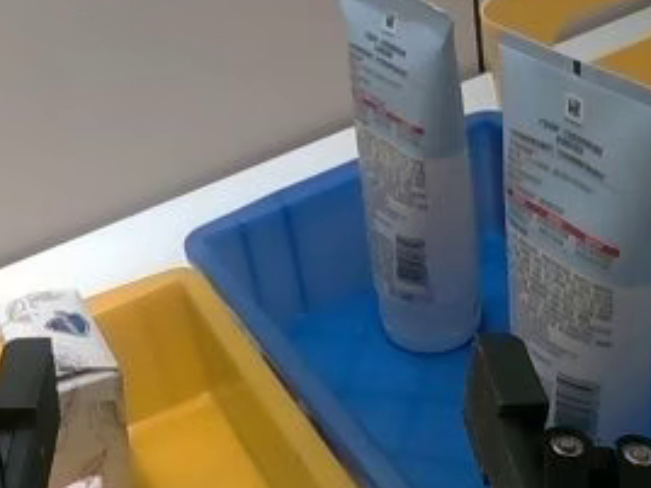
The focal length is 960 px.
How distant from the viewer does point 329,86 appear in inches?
25.28

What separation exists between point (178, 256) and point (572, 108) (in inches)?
12.17

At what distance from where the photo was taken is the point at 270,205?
454mm

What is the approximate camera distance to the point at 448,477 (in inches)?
15.31

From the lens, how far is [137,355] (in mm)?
420

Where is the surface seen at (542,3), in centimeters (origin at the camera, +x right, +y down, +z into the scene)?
(11.2, -12.5, 50.9)

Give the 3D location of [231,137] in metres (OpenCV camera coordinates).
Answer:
(-0.061, -0.070, 0.621)

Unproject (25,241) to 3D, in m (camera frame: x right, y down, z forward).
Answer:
(-0.185, -0.001, 0.575)

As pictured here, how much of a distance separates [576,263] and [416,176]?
0.099 metres

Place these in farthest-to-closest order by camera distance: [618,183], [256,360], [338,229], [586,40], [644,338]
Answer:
[586,40] → [338,229] → [256,360] → [644,338] → [618,183]

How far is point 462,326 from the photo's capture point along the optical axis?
1.456 feet

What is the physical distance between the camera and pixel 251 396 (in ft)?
1.190

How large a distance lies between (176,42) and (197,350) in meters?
0.218

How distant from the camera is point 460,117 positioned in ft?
1.223

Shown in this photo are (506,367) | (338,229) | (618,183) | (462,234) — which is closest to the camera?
(506,367)

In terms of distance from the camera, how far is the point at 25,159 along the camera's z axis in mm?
549

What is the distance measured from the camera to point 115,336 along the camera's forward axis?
41.0 cm

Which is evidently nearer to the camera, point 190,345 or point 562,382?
point 562,382

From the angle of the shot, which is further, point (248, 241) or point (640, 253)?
point (248, 241)

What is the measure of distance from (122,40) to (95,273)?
0.137 m

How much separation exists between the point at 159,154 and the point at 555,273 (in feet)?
1.118

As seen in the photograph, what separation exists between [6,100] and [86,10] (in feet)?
0.223

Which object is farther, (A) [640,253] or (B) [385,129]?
(B) [385,129]
